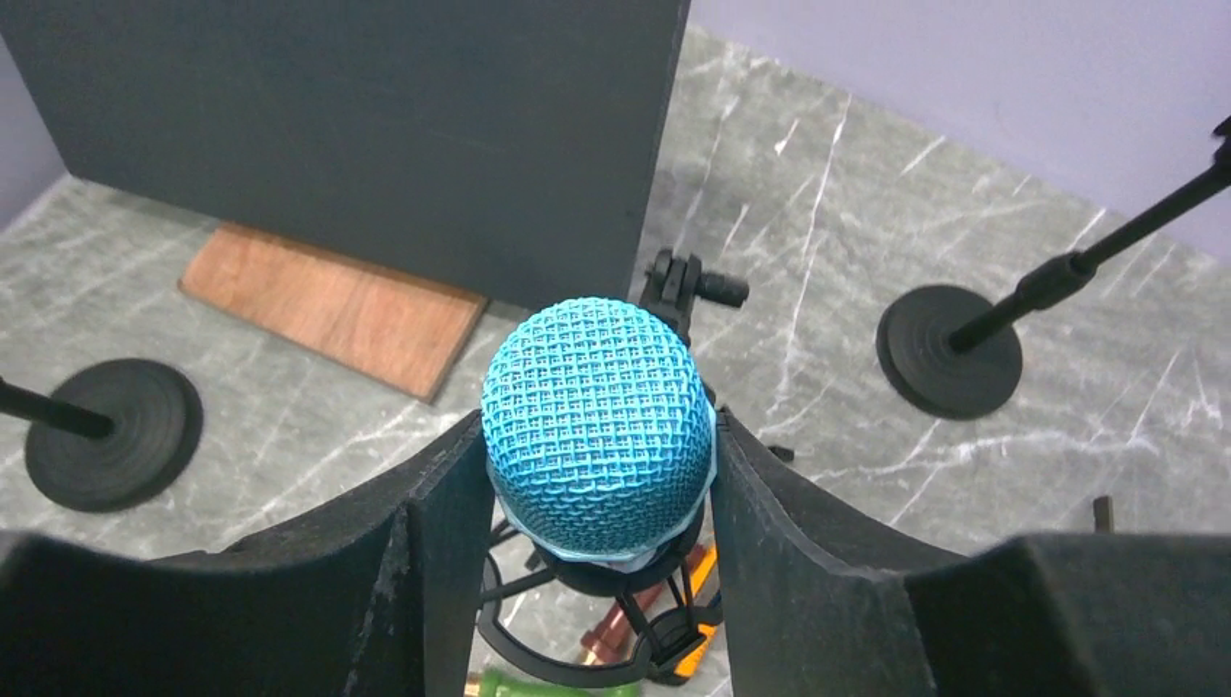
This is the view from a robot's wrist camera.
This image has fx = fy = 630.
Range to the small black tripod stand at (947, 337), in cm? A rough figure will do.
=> 48 cm.
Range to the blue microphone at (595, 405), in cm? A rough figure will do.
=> 11 cm.
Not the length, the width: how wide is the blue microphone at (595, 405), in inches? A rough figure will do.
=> 2 in.
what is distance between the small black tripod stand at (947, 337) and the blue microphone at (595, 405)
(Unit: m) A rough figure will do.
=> 0.44 m.
